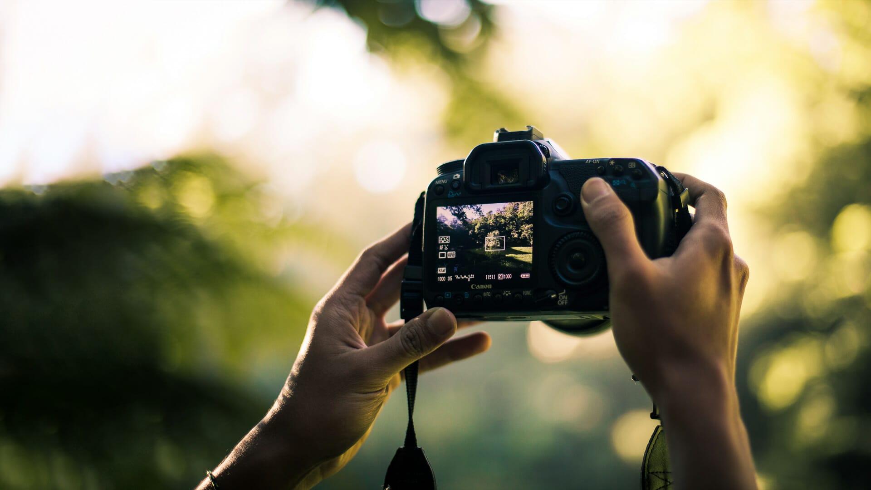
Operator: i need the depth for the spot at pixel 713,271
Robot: Approx. 30.4 cm
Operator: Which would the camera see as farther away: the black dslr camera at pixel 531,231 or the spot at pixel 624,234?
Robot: The black dslr camera at pixel 531,231
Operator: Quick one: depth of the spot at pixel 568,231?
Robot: Approx. 36.0 cm
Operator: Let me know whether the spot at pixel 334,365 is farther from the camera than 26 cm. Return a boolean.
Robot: True
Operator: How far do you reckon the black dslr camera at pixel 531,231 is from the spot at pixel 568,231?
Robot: Approx. 1.9 cm
